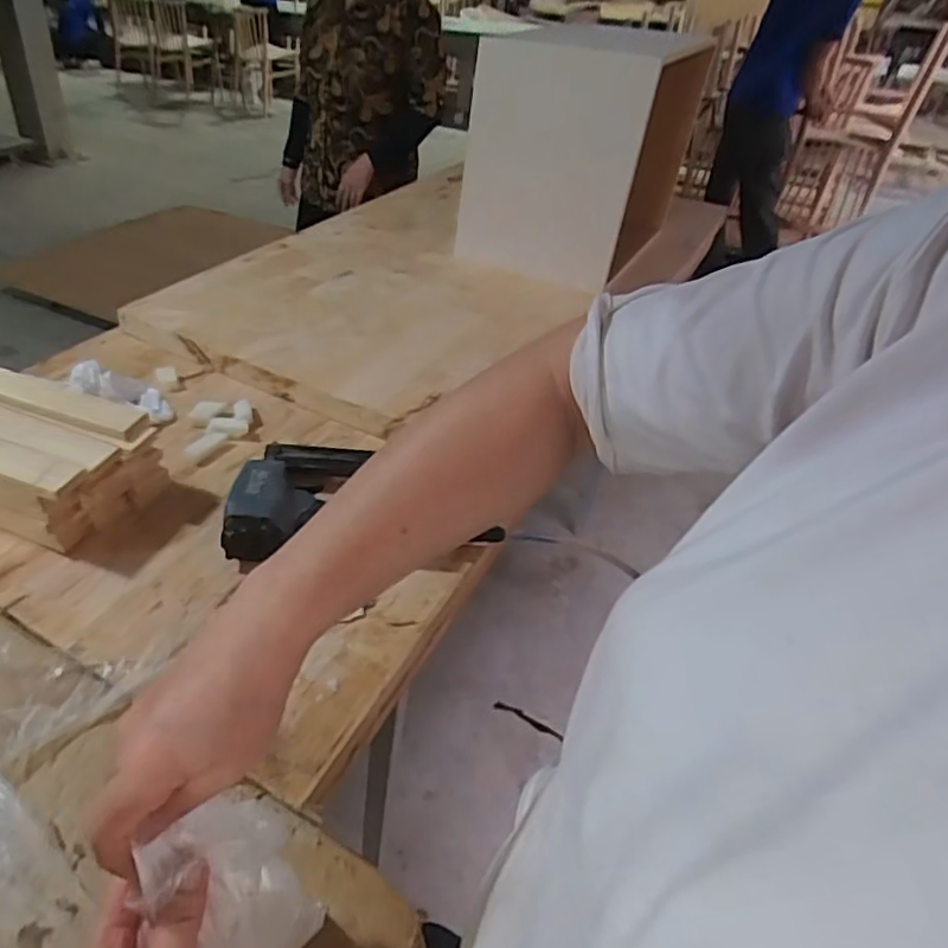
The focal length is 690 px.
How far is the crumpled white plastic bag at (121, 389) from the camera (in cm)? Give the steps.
Edges: (72, 367), (174, 414)
True span ~ 13.9 cm
Span in the image = sqrt((174 - 72)**2 + (414 - 367)**2) = 112 px
Distance = focal length * true span / span in the image = 690 * 13.9 / 112 = 85.6 cm
